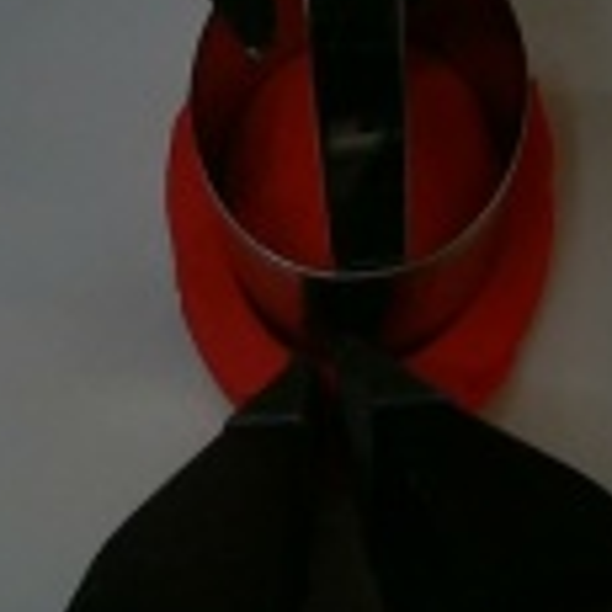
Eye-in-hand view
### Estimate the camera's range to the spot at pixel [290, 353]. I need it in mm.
About 145 mm.

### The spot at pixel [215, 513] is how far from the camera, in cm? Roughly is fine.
About 9 cm.

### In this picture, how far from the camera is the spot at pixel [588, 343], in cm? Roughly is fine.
About 16 cm.

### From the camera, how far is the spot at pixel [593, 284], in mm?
About 159 mm.

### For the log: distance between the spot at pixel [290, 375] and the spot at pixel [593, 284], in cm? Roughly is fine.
About 6 cm.

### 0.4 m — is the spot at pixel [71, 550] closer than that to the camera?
Yes.

